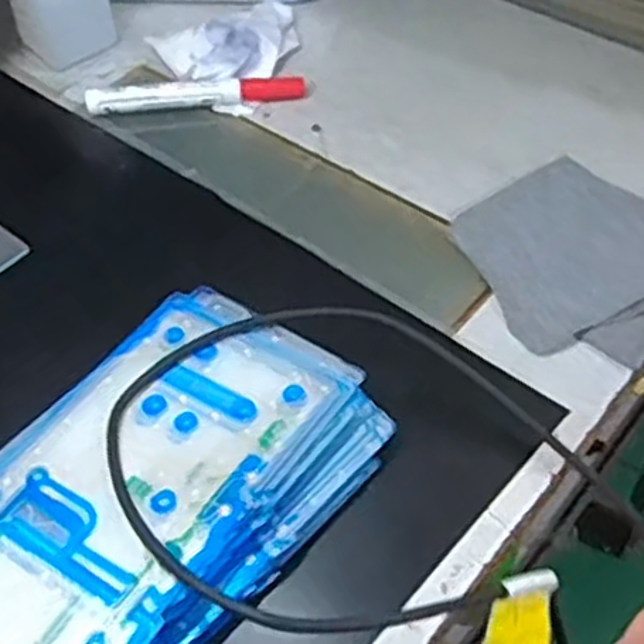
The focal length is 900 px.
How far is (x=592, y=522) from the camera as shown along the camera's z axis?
129.6cm

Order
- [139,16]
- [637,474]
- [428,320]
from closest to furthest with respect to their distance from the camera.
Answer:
[428,320] < [139,16] < [637,474]

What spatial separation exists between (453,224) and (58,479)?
247mm

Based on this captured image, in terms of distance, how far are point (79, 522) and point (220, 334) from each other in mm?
109

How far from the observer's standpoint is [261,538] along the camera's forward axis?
0.365 metres

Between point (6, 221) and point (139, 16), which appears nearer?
point (6, 221)

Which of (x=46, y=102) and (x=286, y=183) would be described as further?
(x=46, y=102)

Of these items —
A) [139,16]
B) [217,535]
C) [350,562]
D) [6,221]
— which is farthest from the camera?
[139,16]

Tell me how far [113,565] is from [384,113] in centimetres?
34.8

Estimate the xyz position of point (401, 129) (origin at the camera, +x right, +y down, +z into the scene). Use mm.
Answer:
(50, -122, 569)

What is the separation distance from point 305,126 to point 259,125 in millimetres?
29

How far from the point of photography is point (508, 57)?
614 mm

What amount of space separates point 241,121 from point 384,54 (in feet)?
0.397

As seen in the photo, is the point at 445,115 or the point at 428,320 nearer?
the point at 428,320

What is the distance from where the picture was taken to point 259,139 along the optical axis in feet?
1.850

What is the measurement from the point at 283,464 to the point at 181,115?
0.289 meters

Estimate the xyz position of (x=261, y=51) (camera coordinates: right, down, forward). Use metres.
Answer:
(-0.041, -0.180, 0.596)

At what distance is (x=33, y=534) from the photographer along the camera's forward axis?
0.363 metres

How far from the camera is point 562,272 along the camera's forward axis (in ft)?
1.530

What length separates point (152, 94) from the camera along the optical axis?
1.871ft

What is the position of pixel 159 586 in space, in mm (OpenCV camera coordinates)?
(-61, 99, 341)

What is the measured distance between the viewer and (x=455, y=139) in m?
0.561

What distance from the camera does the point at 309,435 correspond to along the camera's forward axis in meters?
0.389
